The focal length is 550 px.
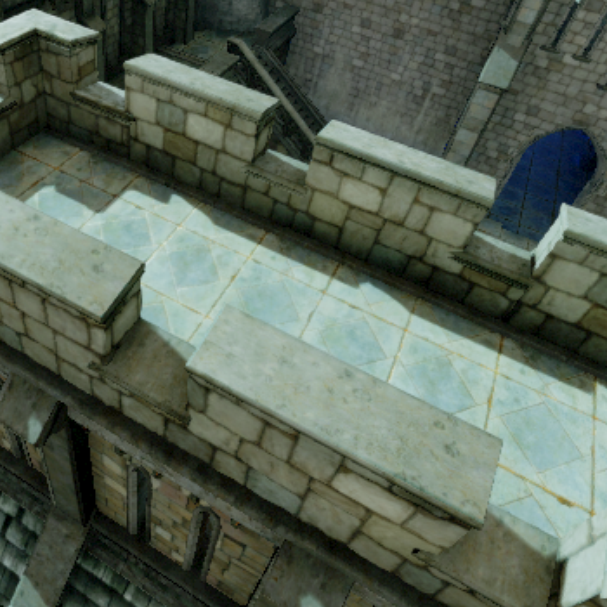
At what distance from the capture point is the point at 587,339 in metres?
7.08

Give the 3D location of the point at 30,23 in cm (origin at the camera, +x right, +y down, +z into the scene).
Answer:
(-383, -393, 686)

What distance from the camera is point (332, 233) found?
7.38 metres

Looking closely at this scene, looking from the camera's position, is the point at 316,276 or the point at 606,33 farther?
the point at 606,33

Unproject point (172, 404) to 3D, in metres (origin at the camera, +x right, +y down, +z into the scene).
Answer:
(-1.16, 0.86, 4.88)

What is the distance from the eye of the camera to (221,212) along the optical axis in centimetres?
760

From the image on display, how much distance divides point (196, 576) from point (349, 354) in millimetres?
4476

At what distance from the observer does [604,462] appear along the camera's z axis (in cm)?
648

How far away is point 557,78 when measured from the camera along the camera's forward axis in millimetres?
18758

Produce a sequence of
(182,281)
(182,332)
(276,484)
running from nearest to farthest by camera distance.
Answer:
(276,484) < (182,332) < (182,281)

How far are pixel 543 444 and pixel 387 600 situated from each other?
7.86 feet

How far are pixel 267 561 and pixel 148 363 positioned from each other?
324 cm

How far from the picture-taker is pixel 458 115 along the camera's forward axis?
2365cm

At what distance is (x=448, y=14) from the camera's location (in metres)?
21.4

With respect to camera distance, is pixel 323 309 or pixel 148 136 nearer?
pixel 323 309

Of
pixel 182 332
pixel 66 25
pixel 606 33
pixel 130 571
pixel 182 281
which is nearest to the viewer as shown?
pixel 182 332

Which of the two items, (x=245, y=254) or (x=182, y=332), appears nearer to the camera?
(x=182, y=332)

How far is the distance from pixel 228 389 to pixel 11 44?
569 cm

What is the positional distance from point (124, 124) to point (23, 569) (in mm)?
7733

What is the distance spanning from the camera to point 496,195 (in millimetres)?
22650

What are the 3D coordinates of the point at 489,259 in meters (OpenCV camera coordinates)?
(2.13, -0.57, 6.91)

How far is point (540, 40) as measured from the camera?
18088mm

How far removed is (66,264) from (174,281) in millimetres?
2207
